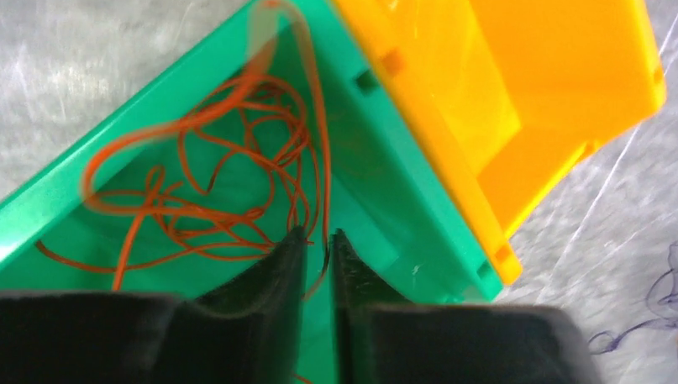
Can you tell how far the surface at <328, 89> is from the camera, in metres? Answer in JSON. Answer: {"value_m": 0.111}
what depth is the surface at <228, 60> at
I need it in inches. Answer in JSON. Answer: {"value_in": 3.4}
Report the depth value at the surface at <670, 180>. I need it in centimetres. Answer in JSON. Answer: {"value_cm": 34.7}
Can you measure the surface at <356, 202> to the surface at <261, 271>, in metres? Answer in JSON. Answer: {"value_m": 0.110}
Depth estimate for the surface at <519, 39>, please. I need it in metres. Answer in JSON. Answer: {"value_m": 0.196}
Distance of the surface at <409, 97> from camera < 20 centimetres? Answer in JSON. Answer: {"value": true}
